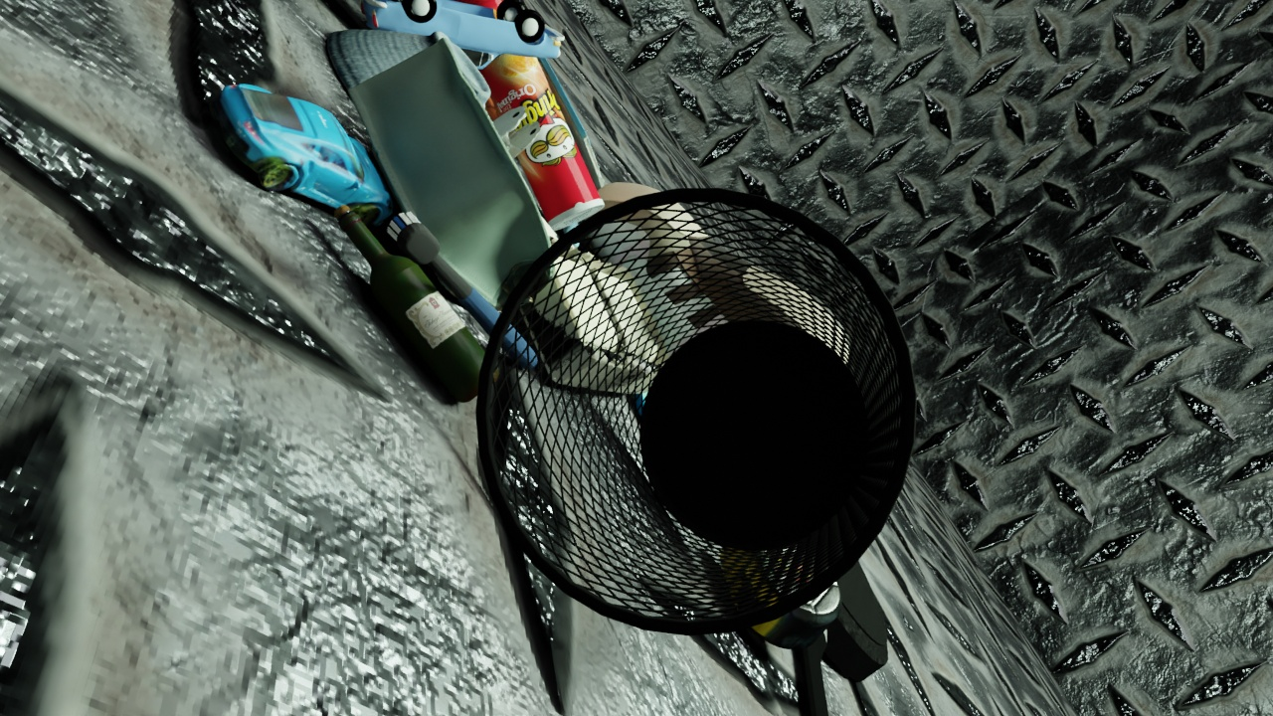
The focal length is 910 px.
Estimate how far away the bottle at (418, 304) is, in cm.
42.0
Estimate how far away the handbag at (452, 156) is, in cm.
50.6
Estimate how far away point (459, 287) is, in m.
0.441
